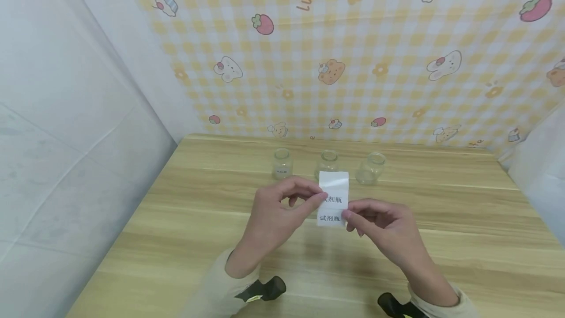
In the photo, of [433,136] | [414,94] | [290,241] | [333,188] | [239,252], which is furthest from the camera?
[433,136]

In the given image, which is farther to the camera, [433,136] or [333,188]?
[433,136]

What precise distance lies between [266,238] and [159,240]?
14.35 inches

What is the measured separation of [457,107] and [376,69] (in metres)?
0.26

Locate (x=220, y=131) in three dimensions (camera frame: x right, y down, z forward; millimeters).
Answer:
(-222, -103, 703)

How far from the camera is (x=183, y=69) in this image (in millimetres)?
528

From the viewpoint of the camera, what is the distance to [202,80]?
551 millimetres

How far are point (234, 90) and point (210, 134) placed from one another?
0.22 meters

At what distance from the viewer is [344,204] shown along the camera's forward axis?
0.954 ft

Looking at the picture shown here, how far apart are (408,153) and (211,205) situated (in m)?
0.60

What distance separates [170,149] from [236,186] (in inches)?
11.92

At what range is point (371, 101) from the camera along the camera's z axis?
0.56m

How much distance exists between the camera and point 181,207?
1.743 feet

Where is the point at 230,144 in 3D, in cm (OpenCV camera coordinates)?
(-18.8, -5.6, 69.7)

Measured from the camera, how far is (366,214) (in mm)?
313

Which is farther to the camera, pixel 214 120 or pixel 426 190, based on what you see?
pixel 214 120

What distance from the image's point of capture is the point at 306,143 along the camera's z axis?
0.69m

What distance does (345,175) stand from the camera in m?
0.30

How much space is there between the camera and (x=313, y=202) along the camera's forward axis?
278mm

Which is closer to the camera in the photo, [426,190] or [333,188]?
[333,188]

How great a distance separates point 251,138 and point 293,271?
18.00 inches

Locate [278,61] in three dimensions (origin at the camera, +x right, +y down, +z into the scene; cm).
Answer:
(-1.6, -25.5, 48.7)

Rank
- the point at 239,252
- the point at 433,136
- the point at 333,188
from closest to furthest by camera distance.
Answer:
1. the point at 239,252
2. the point at 333,188
3. the point at 433,136
